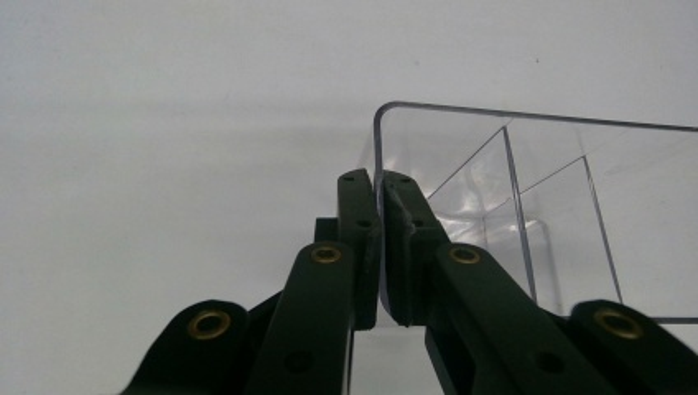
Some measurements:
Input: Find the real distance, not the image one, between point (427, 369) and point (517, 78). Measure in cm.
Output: Around 19.5cm.
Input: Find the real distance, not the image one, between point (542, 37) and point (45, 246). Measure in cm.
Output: Around 33.0cm.
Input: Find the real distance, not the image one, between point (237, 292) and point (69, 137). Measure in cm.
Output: Around 12.2cm.
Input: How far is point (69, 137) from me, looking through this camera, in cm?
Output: 18.8cm, roughly.
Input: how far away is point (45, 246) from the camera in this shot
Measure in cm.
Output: 17.1cm from the camera.
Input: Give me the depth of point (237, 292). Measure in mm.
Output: That's 178mm.
